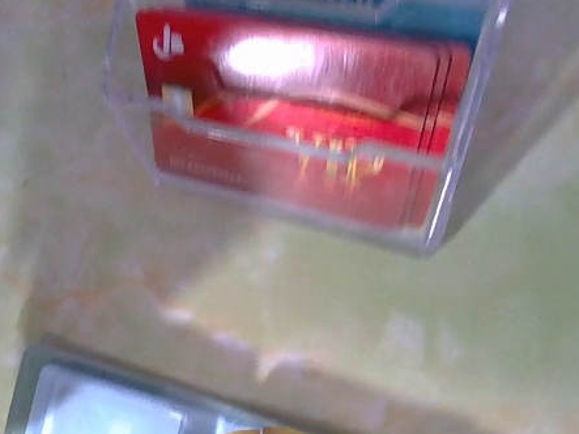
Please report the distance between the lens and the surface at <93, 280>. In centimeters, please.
19.1
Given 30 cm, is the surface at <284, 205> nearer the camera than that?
Yes.
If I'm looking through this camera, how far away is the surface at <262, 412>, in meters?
0.169
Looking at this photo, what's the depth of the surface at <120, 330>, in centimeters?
18.5
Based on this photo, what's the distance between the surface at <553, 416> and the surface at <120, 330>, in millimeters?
146
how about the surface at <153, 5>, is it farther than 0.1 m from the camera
Yes.
